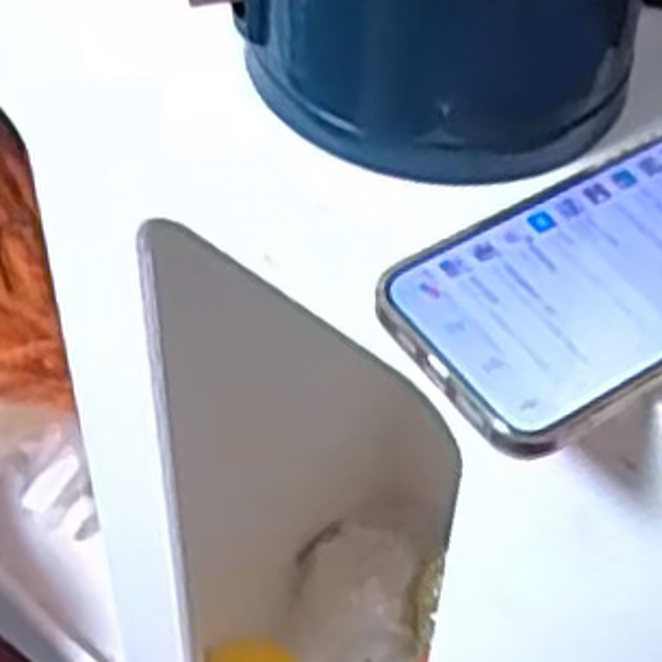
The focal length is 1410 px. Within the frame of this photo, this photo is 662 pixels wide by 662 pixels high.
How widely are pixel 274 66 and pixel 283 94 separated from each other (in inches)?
0.41

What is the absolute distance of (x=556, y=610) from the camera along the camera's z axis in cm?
53.6

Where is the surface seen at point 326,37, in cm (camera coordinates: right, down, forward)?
(-0.1, -9.7, 47.4)

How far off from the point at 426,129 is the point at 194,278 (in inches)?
5.47

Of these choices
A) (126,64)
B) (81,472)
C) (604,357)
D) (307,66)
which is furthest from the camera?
(81,472)

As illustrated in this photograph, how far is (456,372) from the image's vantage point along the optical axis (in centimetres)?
41.4

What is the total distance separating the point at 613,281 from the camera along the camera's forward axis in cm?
44.5

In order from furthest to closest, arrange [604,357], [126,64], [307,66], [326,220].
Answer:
[326,220]
[126,64]
[307,66]
[604,357]

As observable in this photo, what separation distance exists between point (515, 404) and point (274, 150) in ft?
1.549

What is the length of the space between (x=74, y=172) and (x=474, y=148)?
0.428 metres

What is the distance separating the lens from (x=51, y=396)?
1001 mm

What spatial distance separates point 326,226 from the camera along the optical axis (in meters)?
0.902

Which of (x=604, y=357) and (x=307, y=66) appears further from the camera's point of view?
(x=307, y=66)

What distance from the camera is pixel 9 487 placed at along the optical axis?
1.033 metres

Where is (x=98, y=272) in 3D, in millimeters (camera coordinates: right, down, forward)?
(-147, -37, 914)

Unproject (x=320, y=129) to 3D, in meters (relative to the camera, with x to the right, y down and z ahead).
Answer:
(-0.003, -0.069, 0.489)

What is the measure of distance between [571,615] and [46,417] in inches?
22.19

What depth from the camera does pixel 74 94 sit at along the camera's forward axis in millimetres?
819

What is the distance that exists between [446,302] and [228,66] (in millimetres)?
394

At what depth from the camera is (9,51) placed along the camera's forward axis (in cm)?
80.6

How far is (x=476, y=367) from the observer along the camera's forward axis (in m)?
0.417

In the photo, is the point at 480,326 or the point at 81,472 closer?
the point at 480,326

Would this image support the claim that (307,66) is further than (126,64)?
No
